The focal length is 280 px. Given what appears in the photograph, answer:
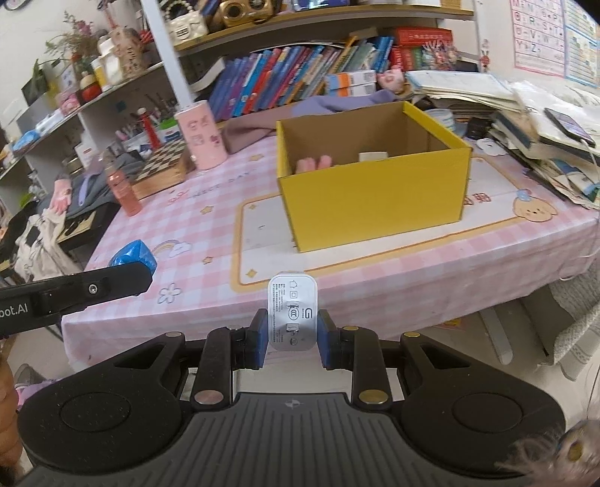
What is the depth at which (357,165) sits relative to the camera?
0.940 feet

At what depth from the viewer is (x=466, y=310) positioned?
15.57 inches

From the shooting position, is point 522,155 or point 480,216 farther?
point 522,155

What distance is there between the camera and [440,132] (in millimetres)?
330

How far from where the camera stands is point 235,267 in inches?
15.16

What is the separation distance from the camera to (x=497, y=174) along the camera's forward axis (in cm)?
40.8

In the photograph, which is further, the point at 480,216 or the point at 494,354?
the point at 494,354

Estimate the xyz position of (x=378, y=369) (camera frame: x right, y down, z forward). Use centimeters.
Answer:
(2.5, 3.3, 7.0)

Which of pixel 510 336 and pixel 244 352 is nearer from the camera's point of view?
pixel 244 352

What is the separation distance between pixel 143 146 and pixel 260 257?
2.606 feet

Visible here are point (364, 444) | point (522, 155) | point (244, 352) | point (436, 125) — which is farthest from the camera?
point (522, 155)

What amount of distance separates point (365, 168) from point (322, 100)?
1.697 feet

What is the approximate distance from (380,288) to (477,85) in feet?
2.038

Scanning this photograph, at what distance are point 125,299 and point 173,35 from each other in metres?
0.692

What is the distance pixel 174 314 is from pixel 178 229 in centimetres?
19.7

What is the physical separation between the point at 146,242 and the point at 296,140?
1.107 ft

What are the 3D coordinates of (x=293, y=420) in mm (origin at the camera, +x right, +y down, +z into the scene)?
(1, 34, 49)

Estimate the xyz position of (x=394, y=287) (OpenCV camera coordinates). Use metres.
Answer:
(0.129, 0.047, 0.328)

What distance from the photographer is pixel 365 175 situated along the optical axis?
11.60 inches

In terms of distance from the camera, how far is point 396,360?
0.086 m

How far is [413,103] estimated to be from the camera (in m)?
0.650

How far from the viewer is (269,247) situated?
399mm

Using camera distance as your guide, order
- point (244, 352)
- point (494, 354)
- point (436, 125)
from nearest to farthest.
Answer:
point (244, 352) < point (436, 125) < point (494, 354)
